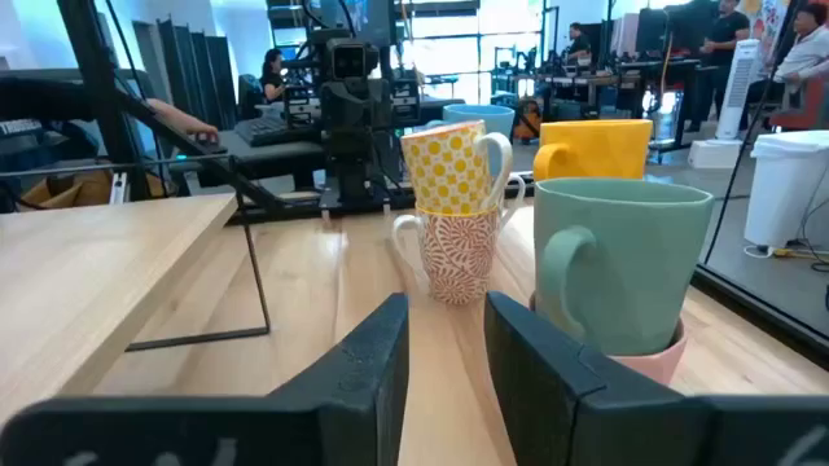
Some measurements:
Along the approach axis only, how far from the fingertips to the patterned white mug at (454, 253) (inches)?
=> about 11.8 in
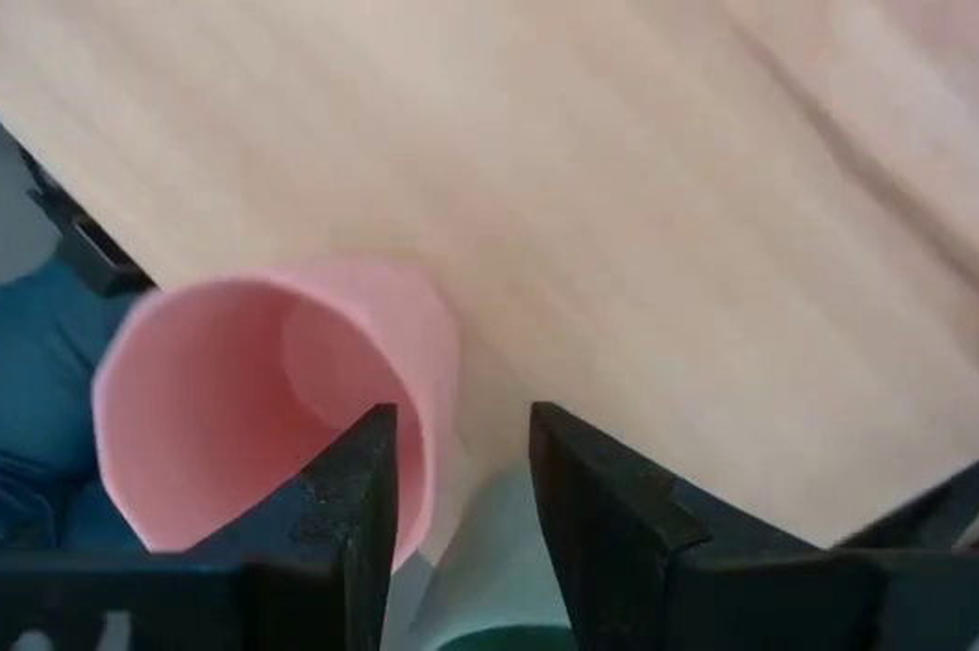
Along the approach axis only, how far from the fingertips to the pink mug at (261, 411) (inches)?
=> about 3.6 in
